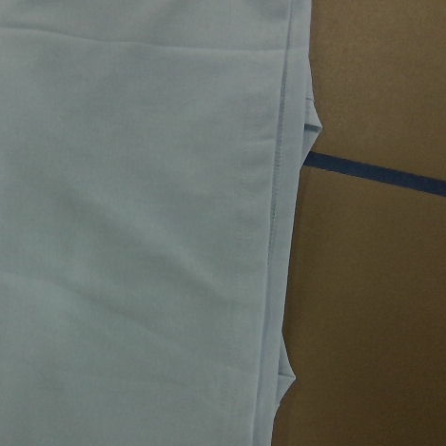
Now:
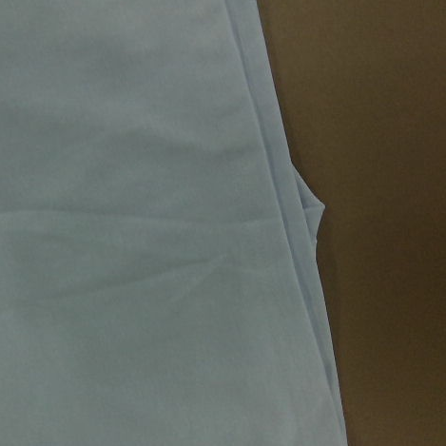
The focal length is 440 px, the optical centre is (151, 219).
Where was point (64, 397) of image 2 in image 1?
out of view
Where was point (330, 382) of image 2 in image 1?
out of view
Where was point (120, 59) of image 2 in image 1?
[175, 194]
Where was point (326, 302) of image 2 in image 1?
out of view
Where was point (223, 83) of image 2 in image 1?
[250, 245]
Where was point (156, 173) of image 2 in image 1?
[170, 297]
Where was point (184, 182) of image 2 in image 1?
[190, 313]
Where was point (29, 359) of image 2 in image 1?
[9, 408]
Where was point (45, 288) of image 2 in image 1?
[45, 354]
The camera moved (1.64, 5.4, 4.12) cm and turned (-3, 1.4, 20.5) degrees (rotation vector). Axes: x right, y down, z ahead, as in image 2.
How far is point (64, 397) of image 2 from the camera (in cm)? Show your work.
In image 1: out of view, so can't triangulate
Depth by eye ≈ 24.4 cm
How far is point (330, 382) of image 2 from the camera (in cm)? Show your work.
In image 1: out of view, so can't triangulate
Depth by eye ≈ 23.1 cm
